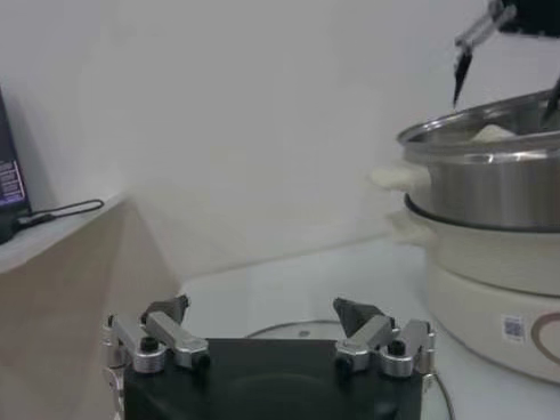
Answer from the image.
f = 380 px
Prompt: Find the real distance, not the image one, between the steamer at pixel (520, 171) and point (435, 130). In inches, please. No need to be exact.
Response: 7 inches

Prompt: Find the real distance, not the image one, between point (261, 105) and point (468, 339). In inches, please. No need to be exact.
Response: 19 inches

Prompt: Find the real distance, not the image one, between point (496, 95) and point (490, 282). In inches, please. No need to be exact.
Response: 17 inches

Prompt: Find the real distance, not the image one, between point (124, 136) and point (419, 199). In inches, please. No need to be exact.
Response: 21 inches

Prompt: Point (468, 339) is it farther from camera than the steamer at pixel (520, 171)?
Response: Yep

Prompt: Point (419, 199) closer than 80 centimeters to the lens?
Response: Yep

